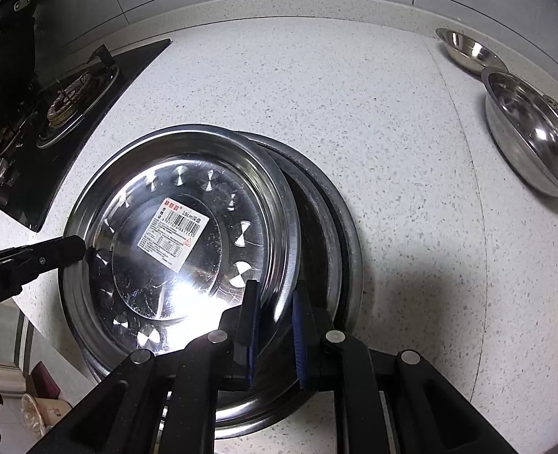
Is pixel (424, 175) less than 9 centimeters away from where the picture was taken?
no

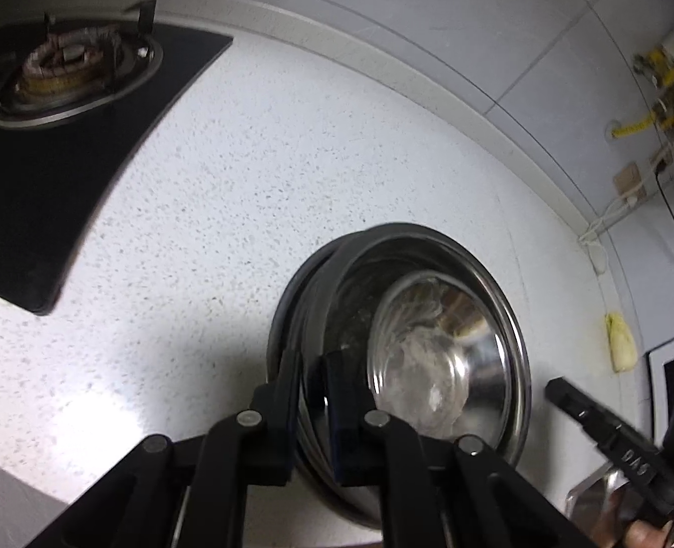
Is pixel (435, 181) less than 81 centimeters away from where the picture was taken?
yes

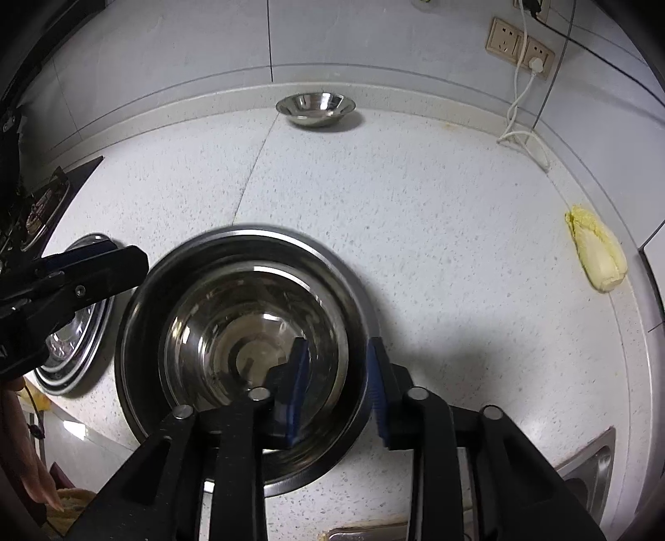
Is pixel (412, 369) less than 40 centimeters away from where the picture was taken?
yes

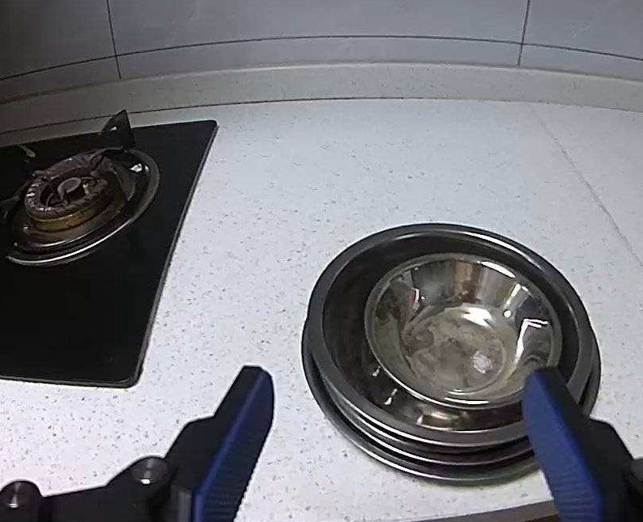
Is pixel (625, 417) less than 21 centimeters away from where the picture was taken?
no

